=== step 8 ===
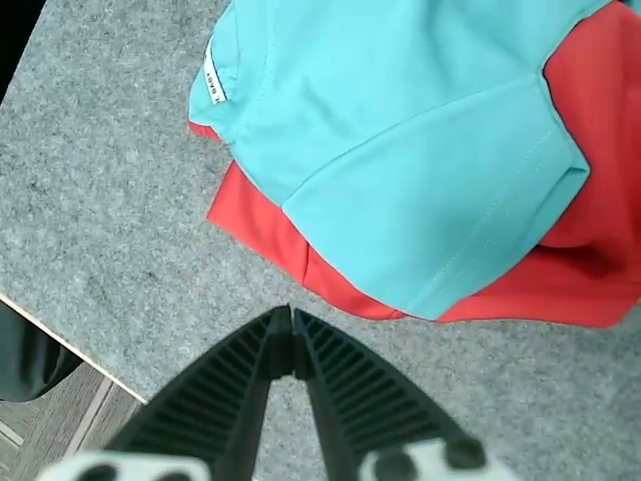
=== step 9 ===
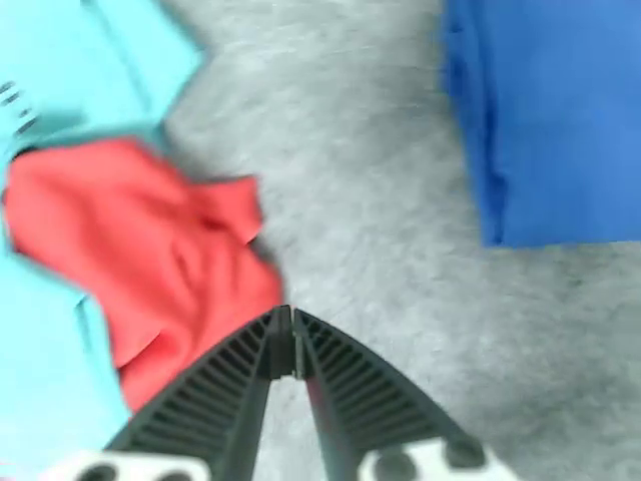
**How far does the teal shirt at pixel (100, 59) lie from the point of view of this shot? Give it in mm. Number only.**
244

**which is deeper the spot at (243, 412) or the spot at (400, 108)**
spot at (400, 108)

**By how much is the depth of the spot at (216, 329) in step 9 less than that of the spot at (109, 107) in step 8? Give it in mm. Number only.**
86

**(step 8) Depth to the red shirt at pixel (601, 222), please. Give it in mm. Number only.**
187

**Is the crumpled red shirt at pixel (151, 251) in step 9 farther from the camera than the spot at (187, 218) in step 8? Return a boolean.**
false

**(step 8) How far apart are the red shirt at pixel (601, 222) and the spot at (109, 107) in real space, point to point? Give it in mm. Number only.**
292

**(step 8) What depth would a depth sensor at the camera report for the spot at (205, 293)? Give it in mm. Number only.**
296

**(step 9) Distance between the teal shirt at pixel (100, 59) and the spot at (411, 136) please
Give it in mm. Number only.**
171

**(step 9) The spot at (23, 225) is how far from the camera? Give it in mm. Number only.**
208

